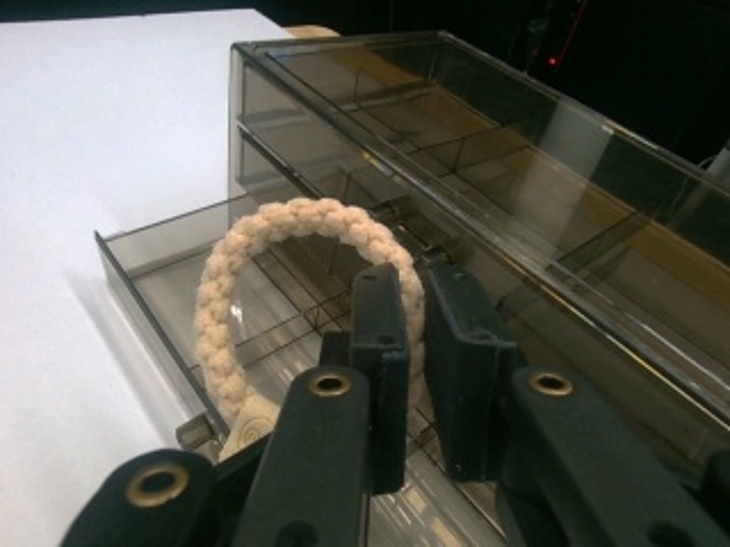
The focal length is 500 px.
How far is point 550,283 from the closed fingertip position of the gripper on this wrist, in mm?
46

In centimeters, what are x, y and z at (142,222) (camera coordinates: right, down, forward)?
(-12.2, -2.8, 26.9)

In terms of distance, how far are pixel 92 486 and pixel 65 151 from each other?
0.719 ft

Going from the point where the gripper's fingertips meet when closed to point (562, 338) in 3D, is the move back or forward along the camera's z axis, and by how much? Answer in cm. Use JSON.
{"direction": "forward", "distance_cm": 2.1}

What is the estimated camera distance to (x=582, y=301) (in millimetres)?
127

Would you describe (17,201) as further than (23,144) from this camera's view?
No

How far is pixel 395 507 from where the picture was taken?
180 millimetres

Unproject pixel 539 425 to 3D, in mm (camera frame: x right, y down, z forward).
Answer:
(21, 19, 61)

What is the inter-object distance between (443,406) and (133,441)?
14.8 centimetres

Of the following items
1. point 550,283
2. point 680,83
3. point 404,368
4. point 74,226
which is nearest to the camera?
point 404,368

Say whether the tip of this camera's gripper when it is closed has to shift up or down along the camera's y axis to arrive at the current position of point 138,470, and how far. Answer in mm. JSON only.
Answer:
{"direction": "down", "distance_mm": 17}

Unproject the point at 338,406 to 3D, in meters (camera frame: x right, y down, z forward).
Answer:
(-0.003, 0.017, 0.063)

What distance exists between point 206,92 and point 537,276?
345 millimetres

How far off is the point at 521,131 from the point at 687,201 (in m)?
0.082

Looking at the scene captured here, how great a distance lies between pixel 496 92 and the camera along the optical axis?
0.258 m

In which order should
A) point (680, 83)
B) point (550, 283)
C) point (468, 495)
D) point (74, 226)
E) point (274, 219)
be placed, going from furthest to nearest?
point (680, 83)
point (74, 226)
point (468, 495)
point (550, 283)
point (274, 219)

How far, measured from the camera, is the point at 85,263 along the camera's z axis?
0.239 metres

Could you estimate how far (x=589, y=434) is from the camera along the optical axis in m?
0.059

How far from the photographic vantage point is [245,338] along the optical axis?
22.3cm

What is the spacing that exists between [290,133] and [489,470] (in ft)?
0.516

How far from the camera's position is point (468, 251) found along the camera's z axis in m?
0.148

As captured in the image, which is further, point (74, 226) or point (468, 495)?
point (74, 226)

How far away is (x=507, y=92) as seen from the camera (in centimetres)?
25.3

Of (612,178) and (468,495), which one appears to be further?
(612,178)

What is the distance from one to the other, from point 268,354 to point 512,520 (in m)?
0.160

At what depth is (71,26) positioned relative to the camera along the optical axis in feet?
1.424

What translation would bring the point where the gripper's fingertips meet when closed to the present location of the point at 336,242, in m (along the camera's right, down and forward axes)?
(-0.019, -0.019, 0.086)
